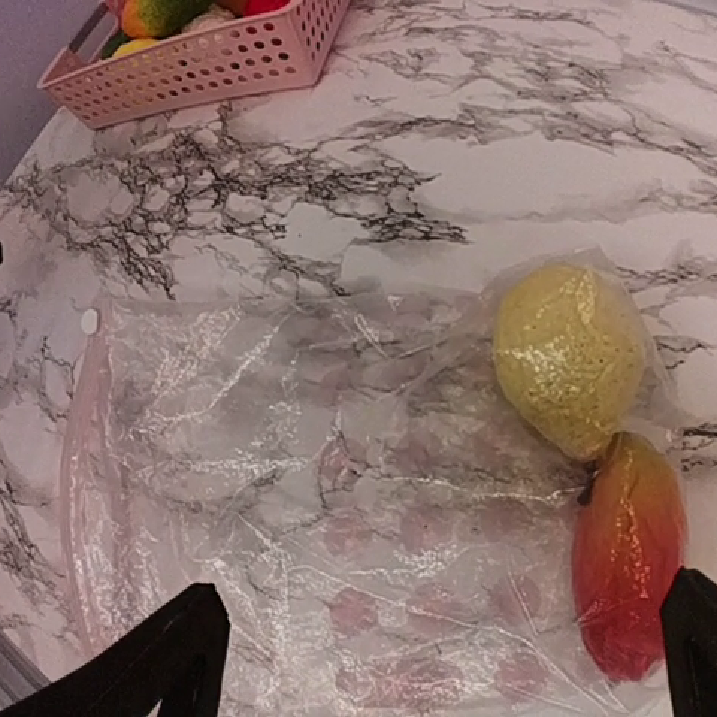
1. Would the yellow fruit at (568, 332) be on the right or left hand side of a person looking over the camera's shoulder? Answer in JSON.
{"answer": "right"}
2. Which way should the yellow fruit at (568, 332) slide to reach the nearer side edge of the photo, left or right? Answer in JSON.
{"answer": "right"}
